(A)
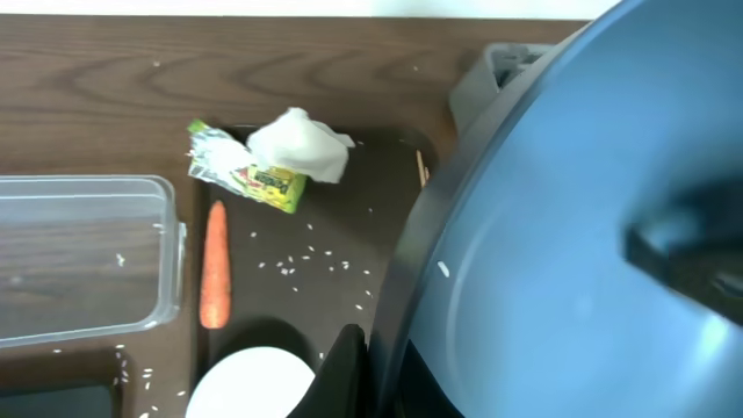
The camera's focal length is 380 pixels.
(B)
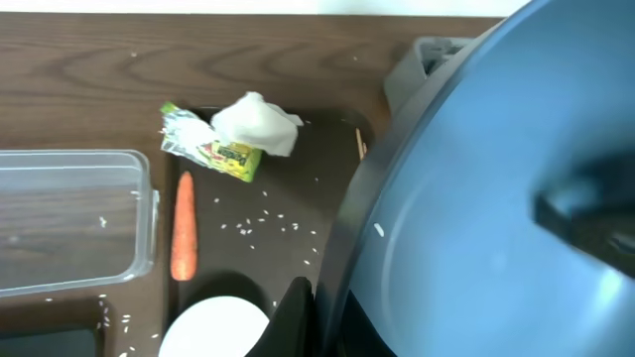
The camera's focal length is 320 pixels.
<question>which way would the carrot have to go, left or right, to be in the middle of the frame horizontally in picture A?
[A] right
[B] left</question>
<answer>[A] right</answer>
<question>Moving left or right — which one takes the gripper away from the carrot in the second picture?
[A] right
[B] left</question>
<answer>[A] right</answer>
